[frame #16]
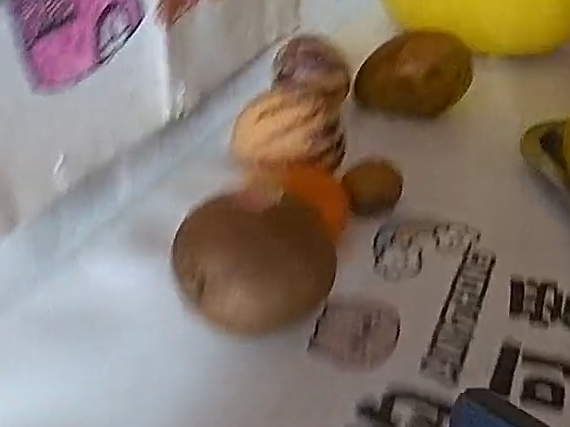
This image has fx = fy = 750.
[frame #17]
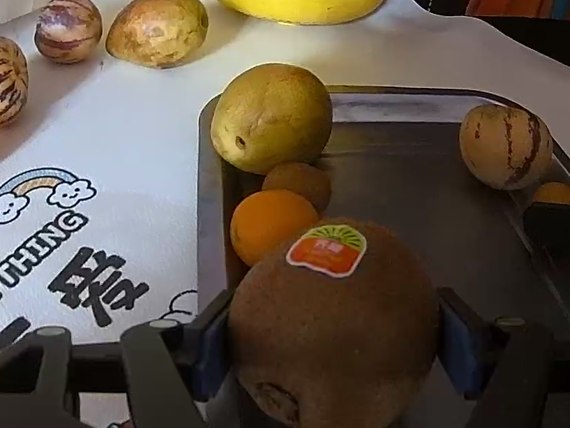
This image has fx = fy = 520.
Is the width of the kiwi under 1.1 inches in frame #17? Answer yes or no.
No
